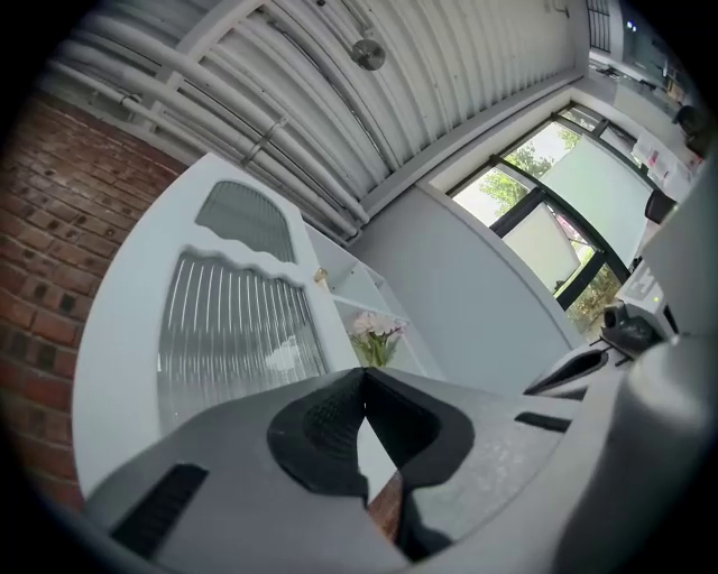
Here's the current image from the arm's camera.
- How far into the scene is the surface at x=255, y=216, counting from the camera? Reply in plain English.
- It's 11.2 inches away.
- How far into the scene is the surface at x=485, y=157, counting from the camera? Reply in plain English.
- It's 55.1 inches away.
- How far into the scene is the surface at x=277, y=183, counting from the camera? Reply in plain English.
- It's 37.3 inches away.
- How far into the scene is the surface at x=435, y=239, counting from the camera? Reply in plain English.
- It's 50.6 inches away.
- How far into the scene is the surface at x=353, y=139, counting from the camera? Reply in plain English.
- It's 46.5 inches away.
